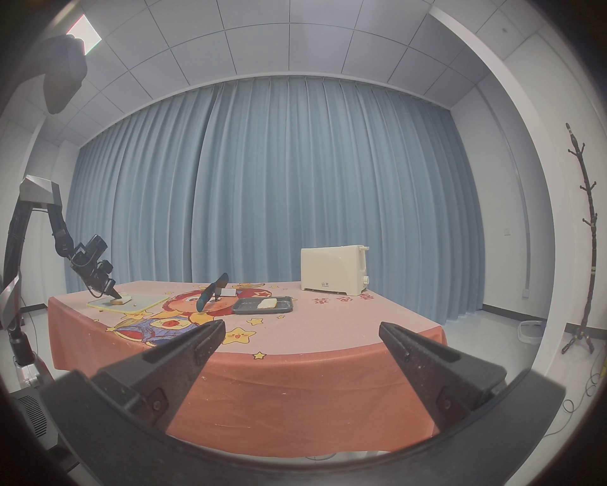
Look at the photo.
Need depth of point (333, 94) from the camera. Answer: about 4.5 ft
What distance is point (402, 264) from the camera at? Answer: about 4.4 ft
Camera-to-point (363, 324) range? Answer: about 1.0 ft
